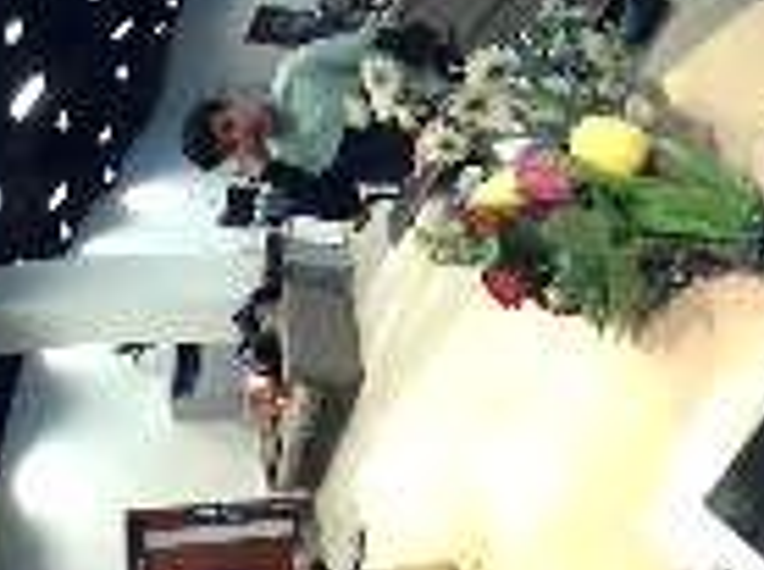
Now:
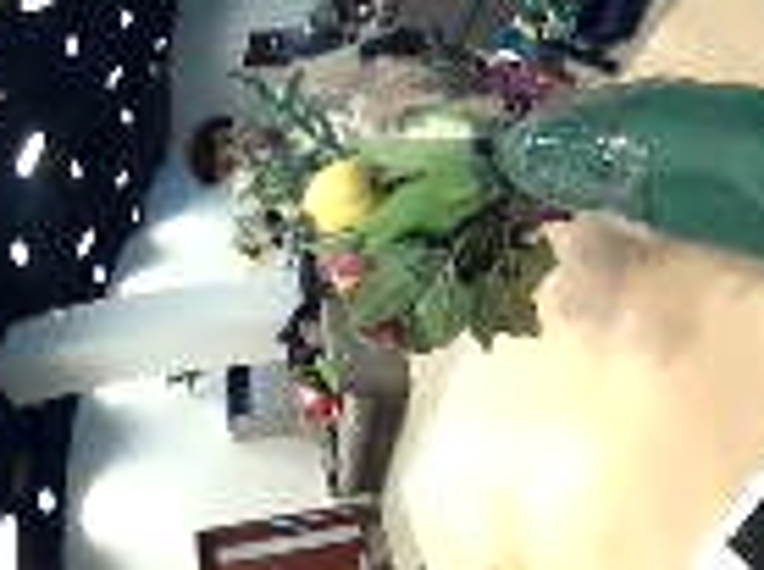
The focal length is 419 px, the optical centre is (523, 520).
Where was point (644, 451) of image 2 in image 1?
[614, 450]
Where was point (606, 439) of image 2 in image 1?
[576, 438]
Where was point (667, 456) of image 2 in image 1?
[636, 456]
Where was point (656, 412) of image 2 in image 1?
[629, 414]
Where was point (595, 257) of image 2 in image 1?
hidden
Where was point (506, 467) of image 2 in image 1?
[468, 461]
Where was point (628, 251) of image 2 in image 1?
hidden
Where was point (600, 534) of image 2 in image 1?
[562, 529]
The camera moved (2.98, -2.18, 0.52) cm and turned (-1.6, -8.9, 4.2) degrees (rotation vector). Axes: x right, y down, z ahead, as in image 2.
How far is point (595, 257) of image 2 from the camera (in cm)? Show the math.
In image 1: hidden, so can't triangulate
Depth ≈ 35.0 cm
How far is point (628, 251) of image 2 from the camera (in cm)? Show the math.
In image 1: hidden, so can't triangulate
Depth ≈ 31.6 cm
